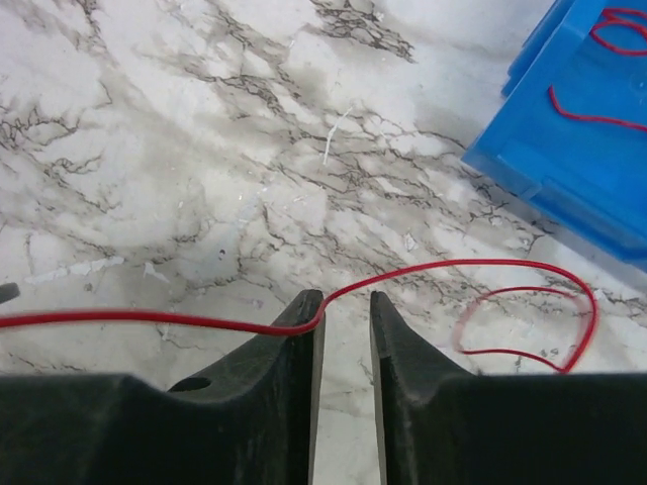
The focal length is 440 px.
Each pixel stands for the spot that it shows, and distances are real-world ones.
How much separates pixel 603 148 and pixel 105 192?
0.31m

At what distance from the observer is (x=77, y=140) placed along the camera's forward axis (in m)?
0.29

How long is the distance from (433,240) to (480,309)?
0.05m

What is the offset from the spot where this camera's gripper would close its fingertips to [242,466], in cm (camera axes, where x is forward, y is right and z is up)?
(-8.6, -1.9, -1.2)

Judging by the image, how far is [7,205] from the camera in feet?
0.94

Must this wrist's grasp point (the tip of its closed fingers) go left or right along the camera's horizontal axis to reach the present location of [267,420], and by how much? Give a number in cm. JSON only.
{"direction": "left", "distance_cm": 1.7}

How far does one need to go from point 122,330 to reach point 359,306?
0.474 feet

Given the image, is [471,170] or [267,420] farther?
[471,170]

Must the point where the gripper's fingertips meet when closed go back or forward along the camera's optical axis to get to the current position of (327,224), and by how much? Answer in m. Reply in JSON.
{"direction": "forward", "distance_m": 0.124}

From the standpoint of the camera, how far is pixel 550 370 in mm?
257

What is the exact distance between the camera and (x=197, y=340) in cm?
27.2

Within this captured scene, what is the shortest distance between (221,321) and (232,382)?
191 millimetres

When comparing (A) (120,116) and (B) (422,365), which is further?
(A) (120,116)

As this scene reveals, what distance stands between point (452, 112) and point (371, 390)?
0.18 meters

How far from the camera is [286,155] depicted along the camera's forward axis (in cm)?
27.8

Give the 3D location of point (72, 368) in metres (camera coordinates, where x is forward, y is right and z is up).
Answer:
(0.276, -0.151, -0.076)

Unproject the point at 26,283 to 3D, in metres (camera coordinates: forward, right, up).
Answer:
(0.282, -0.180, -0.025)

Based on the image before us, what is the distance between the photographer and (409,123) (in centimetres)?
27.5

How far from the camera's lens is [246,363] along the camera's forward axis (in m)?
0.09

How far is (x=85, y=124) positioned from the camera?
0.29 meters

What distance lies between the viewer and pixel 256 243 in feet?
0.90

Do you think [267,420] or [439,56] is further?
[439,56]

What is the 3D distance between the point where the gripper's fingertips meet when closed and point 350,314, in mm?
122

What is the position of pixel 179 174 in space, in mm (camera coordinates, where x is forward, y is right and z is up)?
(281, -89, 42)
